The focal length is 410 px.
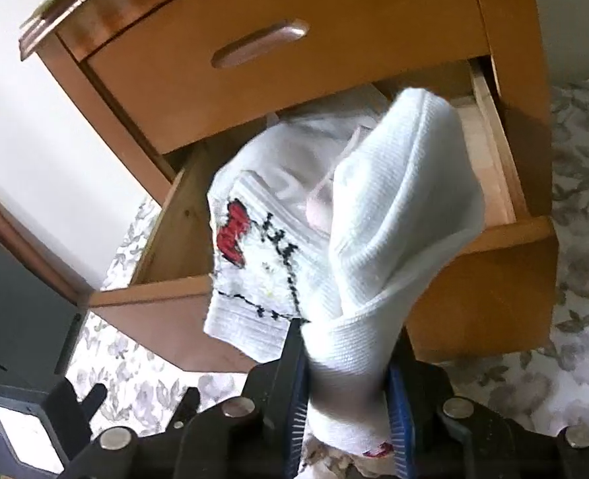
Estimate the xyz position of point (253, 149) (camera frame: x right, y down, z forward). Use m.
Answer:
(-0.042, -0.090, 0.403)

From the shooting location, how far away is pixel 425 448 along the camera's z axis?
66mm

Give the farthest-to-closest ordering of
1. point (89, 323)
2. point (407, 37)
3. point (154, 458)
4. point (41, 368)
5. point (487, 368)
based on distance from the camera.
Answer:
point (41, 368), point (89, 323), point (487, 368), point (407, 37), point (154, 458)

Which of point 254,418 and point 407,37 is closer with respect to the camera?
point 254,418

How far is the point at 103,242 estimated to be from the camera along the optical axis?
140.0cm

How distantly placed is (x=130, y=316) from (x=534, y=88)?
1.359 ft

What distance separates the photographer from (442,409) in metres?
0.072

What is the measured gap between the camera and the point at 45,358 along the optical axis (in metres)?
1.415

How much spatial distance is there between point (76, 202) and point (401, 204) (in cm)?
140.0

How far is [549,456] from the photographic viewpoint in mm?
57

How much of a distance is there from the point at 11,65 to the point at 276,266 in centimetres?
115.4

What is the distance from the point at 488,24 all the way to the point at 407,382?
30.4cm

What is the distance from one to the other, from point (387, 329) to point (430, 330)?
0.192 meters

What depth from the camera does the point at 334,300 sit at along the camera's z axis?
0.323ft

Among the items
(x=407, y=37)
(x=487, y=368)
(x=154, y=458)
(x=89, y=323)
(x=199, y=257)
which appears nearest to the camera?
(x=154, y=458)

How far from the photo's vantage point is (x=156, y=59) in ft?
1.166

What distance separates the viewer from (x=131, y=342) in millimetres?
701

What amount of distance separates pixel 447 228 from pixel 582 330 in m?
0.396

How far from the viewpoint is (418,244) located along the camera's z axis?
0.301 ft

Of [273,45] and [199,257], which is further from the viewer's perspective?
[199,257]

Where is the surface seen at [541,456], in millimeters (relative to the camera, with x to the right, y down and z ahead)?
(45, 42, 58)

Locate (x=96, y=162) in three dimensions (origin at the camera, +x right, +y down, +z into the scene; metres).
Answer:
(-0.586, -0.217, 1.072)

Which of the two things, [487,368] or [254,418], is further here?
[487,368]
